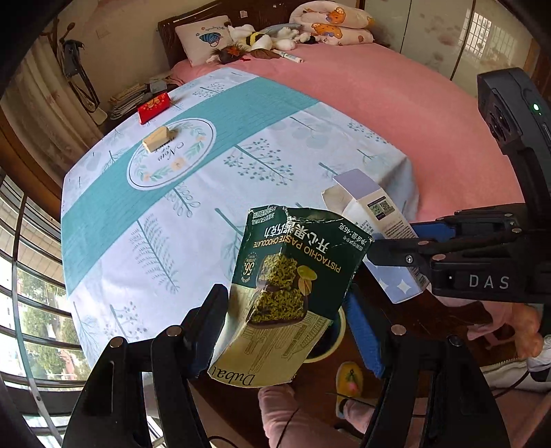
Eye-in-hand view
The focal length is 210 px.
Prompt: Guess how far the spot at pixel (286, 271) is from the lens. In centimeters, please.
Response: 8.8cm.

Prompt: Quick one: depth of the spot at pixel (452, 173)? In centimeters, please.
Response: 47.6cm.

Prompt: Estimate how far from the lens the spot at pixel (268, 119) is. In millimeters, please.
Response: 387mm.

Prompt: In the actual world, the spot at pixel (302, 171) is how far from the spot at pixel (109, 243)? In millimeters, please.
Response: 347mm.

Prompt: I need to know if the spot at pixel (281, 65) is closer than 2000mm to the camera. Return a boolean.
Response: True

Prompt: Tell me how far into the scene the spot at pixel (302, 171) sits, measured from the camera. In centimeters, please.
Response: 31.6cm.

